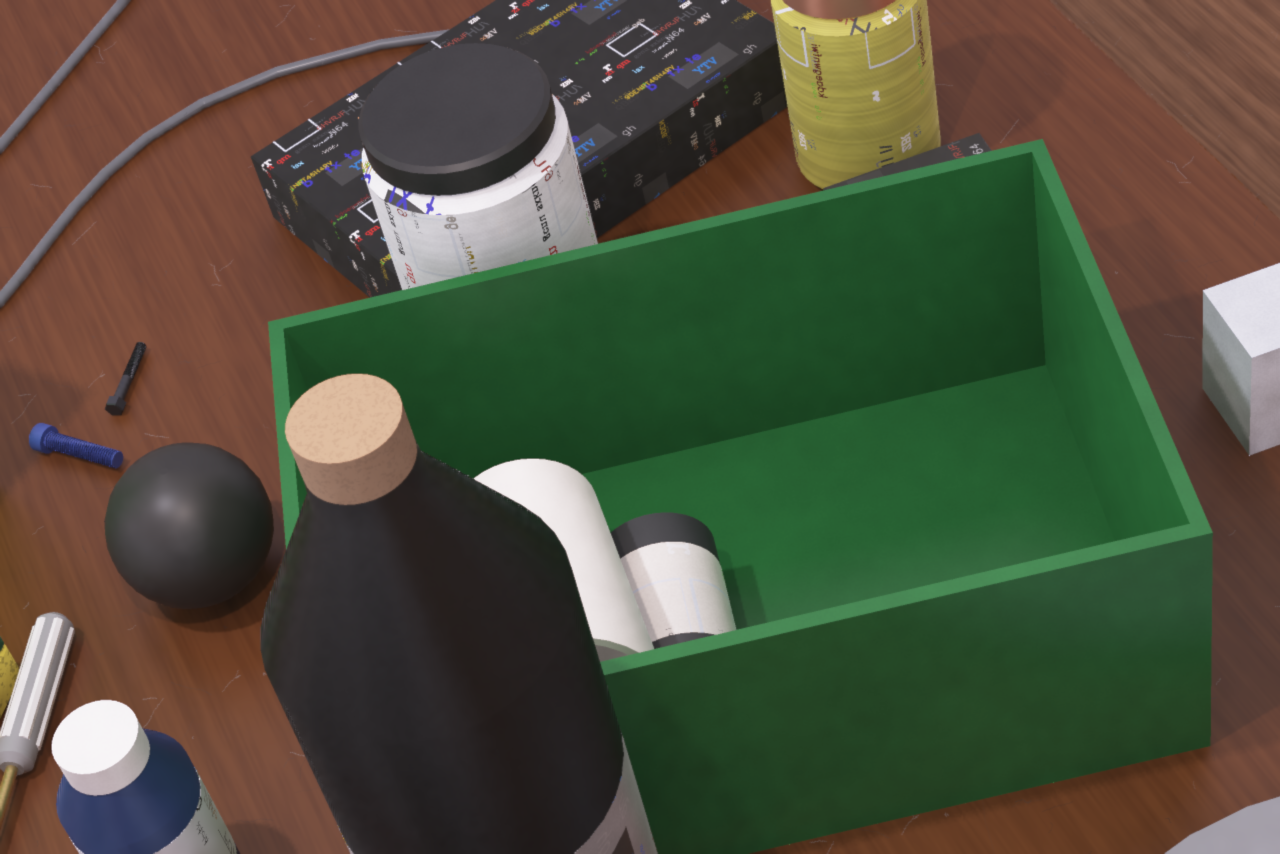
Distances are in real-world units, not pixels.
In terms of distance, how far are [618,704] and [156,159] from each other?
1.665ft

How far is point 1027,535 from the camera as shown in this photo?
3.079 feet

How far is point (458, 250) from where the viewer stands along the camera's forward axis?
936 millimetres

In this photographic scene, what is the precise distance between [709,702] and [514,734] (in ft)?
0.536

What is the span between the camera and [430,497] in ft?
2.039

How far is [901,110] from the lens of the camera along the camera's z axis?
104.7 cm

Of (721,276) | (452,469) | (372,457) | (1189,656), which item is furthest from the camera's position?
(721,276)

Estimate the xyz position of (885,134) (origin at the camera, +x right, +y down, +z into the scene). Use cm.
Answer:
(10.6, -12.7, 105.2)

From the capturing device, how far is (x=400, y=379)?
0.943 m

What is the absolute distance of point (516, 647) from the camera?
63.7 centimetres

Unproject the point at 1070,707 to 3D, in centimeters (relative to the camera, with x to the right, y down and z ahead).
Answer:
(14.8, 9.6, 83.4)

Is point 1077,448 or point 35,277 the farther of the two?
point 35,277

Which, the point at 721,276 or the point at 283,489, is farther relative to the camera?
the point at 721,276

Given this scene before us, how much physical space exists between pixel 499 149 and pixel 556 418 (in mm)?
119

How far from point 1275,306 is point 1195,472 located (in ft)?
0.238

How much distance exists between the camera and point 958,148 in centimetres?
105.5

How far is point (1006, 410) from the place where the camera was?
983 mm
